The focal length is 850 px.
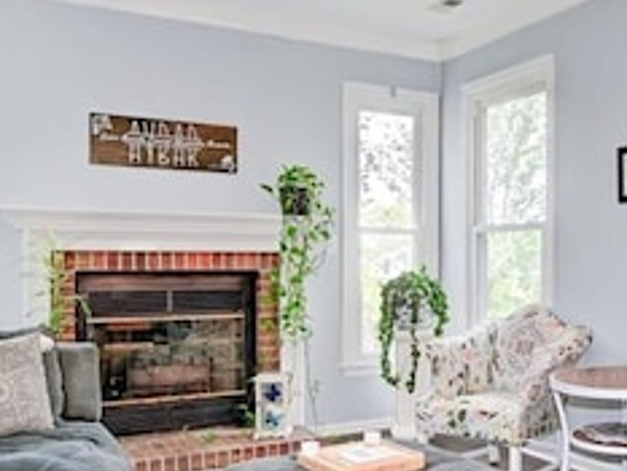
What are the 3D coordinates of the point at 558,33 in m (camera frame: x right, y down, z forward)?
(1.47, -1.22, 5.01)

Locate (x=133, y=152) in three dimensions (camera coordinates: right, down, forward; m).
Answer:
(-1.01, -0.49, 5.59)

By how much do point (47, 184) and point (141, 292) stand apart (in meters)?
0.79

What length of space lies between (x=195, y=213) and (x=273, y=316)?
81 cm

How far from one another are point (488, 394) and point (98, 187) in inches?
102

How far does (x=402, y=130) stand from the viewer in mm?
6292

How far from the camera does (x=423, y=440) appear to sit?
5.39m

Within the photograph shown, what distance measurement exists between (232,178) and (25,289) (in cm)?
135

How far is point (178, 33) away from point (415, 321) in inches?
91.8

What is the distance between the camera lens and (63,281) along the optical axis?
17.5 ft

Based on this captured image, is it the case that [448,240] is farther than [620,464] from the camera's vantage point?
Yes

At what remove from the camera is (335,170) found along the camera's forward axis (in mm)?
6040

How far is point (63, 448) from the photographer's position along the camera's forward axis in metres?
3.66

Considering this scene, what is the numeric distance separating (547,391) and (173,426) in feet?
8.17

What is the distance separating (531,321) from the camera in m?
4.66

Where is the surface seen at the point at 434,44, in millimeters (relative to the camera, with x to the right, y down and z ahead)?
(902, -1386, 6270)

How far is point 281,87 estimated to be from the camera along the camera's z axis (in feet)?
19.5

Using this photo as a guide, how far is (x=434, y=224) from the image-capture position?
247 inches

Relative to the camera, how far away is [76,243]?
17.6 feet

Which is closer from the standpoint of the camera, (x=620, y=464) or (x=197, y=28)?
(x=620, y=464)
